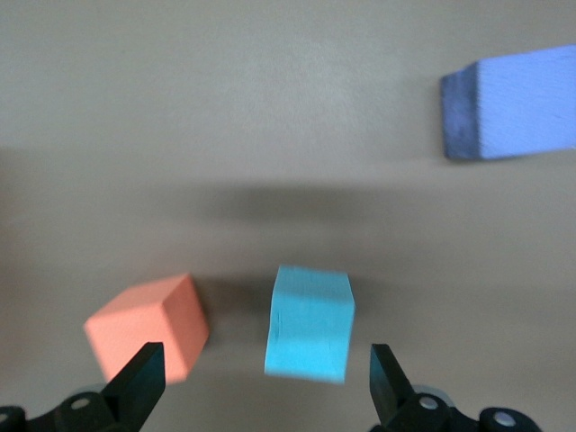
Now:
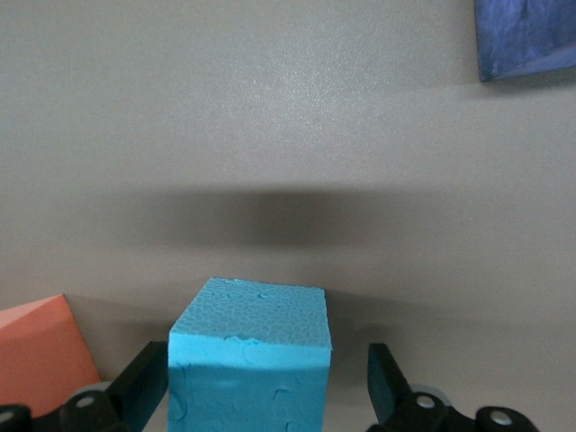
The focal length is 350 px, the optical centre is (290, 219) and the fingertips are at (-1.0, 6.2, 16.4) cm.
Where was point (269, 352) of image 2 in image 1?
[320, 307]
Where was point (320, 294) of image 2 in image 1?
[345, 276]
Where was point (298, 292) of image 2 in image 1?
[333, 274]
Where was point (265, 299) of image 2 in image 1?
[315, 279]
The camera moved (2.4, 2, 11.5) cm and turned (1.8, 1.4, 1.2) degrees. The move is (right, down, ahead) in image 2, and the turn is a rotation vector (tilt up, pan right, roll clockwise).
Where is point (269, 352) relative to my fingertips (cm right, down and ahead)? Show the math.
Match in image 1: (320, 307)
Lens distortion: small
Without the rotation = (320, 307) rotated by (-1.8, -1.4, -1.2) degrees = (314, 318)
Shift in x = 314 - 269 = 45 px
Pixels from centre = 314 - 290 = 24 px
Depth = (focal length × move right - pixels from centre × move ahead) / shift = (350 × 2.4 - 24 × 11.5) / 45 = (840 - 276) / 45 = 564 / 45 = 12.5 cm
Right of the camera = (x - centre x) × depth / focal length = (269 - 290) × 12.5 / 350 = -0.8 cm
Down from the camera = (y - centre y) × depth / focal length = (352 - 219) × 12.5 / 350 = 4.8 cm
From the fingertips = (right, down, depth) - fingertips = (-0.8, 4.8, 12.5) - (-1.0, 6.2, 16.4) = (0.2, -1.4, -3.9) cm
Between the fingers? no
